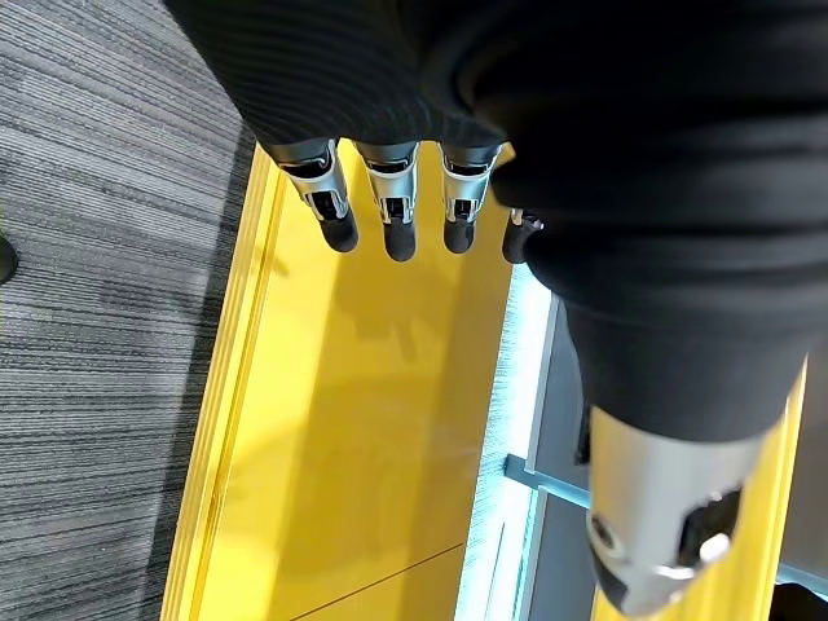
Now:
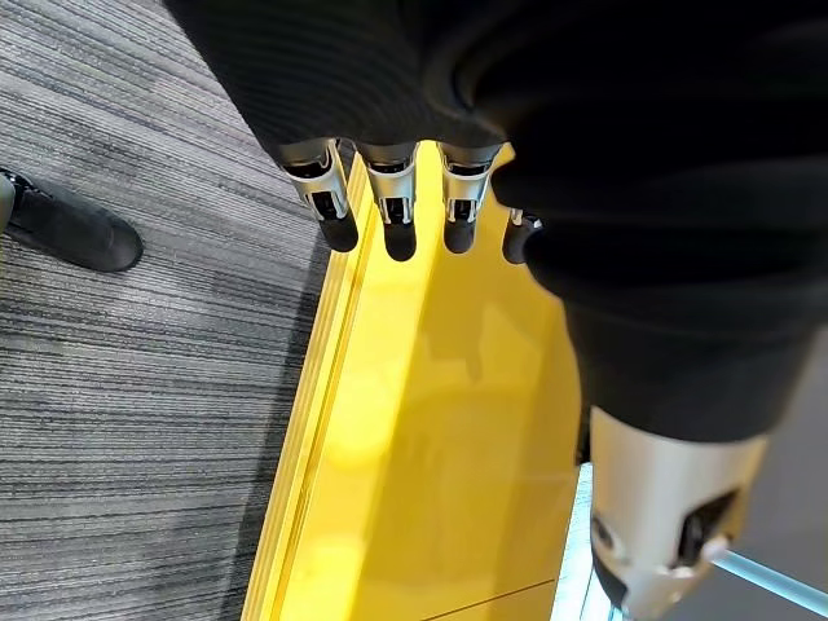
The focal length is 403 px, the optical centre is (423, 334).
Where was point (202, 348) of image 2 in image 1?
[94, 362]
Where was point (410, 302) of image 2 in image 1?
[313, 308]
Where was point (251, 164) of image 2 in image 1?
[139, 167]
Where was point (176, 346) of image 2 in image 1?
[64, 361]
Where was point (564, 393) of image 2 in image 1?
[464, 380]
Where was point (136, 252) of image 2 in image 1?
[11, 265]
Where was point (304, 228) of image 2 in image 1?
[202, 231]
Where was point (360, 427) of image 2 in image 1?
[269, 430]
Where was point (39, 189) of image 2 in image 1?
out of view
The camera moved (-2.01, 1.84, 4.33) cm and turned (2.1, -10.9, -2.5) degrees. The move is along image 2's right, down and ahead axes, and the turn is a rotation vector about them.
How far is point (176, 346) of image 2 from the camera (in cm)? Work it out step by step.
Match in image 1: (64, 361)
Lens distortion: small
Without the rotation = (64, 361) rotated by (-2.1, 10.9, 2.5) degrees = (181, 359)
Shift in y = 359 - 346 = 13 px
Pixels from centre = 359 - 334 = 25 px
Depth = (focal length * move down - pixels from centre * move ahead) / shift = (403 * 1.84 - 25 * 4.33) / 13 = (741.52 - 108.25) / 13 = 633.27 / 13 = 48.7 cm
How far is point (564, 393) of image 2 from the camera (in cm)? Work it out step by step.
Match in image 1: (464, 380)
Lens distortion: small
Without the rotation = (464, 380) rotated by (-2.1, 10.9, 2.5) degrees = (542, 401)
Shift in x = 542 - 564 = -22 px
Pixels from centre = 542 - 423 = 119 px
Depth = (focal length * move right - pixels from centre * move ahead) / shift = (403 * (-2.01) - 119 * 4.33) / (-22) = (-810.03 - 515.27) / (-22) = -1325.3 / (-22) = 60.2 cm
